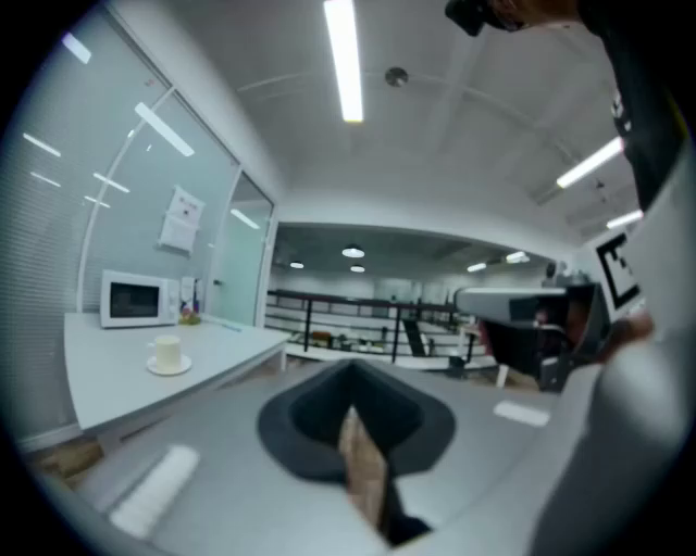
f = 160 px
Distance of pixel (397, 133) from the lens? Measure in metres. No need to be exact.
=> Approx. 2.1 metres.
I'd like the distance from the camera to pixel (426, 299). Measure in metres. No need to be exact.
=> Approx. 5.7 metres.
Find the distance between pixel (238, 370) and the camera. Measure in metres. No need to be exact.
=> Approx. 0.5 metres.
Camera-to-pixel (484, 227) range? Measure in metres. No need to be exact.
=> Approx. 2.2 metres.
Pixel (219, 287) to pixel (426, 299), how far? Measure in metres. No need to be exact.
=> Approx. 6.1 metres.
